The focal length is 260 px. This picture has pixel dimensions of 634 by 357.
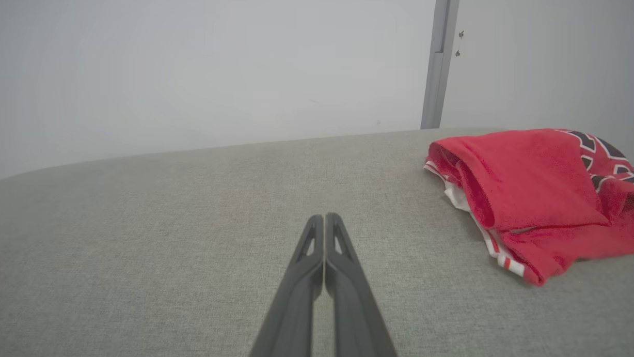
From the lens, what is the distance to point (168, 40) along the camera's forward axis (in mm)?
518

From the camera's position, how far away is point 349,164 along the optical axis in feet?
1.15

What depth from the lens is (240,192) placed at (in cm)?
31.4

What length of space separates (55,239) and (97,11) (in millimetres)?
469

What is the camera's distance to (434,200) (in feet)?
0.90

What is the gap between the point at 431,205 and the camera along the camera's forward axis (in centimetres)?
26.8

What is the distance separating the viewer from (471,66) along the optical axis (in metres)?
0.59

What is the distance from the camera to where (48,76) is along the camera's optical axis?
1.793 ft

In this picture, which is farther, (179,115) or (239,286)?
(179,115)

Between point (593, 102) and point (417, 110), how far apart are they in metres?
0.47

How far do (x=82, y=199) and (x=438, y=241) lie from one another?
1.513 ft

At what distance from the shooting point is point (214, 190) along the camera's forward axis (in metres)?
0.32

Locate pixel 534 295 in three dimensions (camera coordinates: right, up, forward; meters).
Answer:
(0.161, -0.087, 0.182)

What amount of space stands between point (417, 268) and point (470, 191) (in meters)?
0.09

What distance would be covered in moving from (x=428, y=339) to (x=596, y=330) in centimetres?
11.3

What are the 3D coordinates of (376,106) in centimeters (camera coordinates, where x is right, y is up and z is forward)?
(14.3, 17.3, 60.5)

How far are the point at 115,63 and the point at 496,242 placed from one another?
743 mm

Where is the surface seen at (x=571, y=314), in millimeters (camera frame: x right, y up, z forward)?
(177, -95, 167)

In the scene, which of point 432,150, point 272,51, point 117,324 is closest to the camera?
point 117,324

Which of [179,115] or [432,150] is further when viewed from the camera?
[179,115]

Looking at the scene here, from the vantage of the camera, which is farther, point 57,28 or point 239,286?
point 57,28

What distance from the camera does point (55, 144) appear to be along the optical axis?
0.64 metres

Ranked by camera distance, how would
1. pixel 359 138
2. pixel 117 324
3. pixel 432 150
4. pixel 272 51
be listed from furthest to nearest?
pixel 272 51 → pixel 359 138 → pixel 432 150 → pixel 117 324
